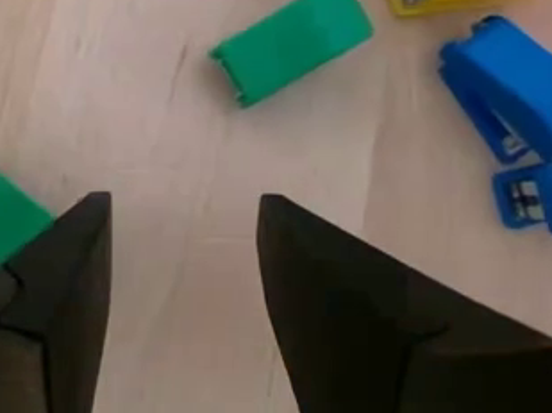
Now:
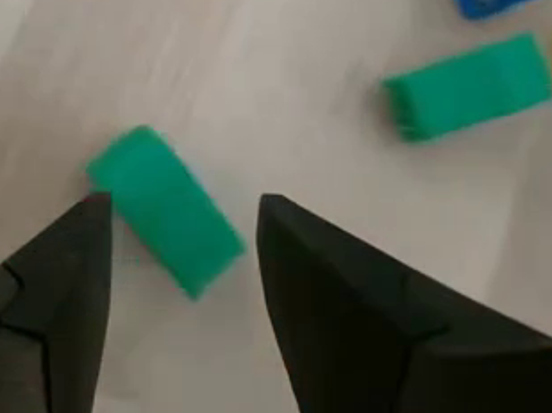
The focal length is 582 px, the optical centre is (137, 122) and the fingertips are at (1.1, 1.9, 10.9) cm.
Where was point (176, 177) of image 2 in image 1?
out of view
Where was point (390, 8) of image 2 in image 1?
out of view
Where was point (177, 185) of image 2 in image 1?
[1, 197]
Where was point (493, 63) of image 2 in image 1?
[307, 13]
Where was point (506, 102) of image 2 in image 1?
[325, 50]
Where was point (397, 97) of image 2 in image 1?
[224, 65]
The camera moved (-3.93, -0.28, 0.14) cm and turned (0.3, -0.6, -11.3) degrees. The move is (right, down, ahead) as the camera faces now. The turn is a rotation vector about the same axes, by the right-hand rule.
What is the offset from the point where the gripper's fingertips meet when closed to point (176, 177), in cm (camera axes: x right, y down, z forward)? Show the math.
In image 1: out of view, so can't triangulate
Depth ≈ 12.6 cm
Right of the camera = (x - centre x) × depth / focal length = (176 - 137) × 12.6 / 582 = 0.8 cm
Down from the camera = (y - centre y) × depth / focal length = (177 - 122) × 12.6 / 582 = 1.2 cm
Offset = (right, down, depth) - fingertips = (0.8, 1.2, 12.6) - (1.1, 1.9, 10.9) = (-0.3, -0.7, 1.7) cm
Between the fingers? no
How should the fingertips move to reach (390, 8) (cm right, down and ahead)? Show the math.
In image 1: out of view, so can't triangulate
Depth ≈ 15.6 cm
Right of the camera = (x - centre x) × depth / focal length = (390 - 137) × 15.6 / 582 = 6.8 cm
Down from the camera = (y - centre y) × depth / focal length = (8 - 122) × 15.6 / 582 = -3.1 cm
Offset = (right, down, depth) - fingertips = (6.8, -3.1, 15.6) - (1.1, 1.9, 10.9) = (5.7, -5.0, 4.7) cm
Between the fingers? no
